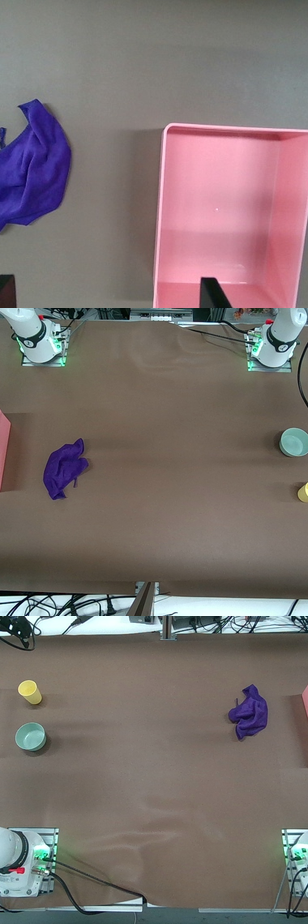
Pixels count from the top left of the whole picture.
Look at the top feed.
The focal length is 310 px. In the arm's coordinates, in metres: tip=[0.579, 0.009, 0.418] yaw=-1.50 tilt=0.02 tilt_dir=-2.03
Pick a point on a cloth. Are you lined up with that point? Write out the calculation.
Cloth: pixel (25, 169)
Where the gripper would land: (120, 173)
Gap right in the image ~ -0.162 m
Gap up in the image ~ 0.015 m
Image right, in the arm's axes = (cos(yaw), sin(yaw)) = (cos(-1.50), sin(-1.50)) = (0.071, -0.997)
Image up, in the arm's axes = (-sin(yaw), cos(yaw)) = (0.997, 0.071)
Move = gap right * image right + gap up * image up = -0.162 * (0.071, -0.997) + 0.015 * (0.997, 0.071) = (0.003, 0.163) m
New position = tip + move = (0.579, 0.009) + (0.003, 0.163) = (0.582, 0.172) m
Distance to move = sqrt(0.003**2 + 0.163**2) = 0.163 m
Lined up (within 0.02 m)? 0.163 >= 0.02, so no
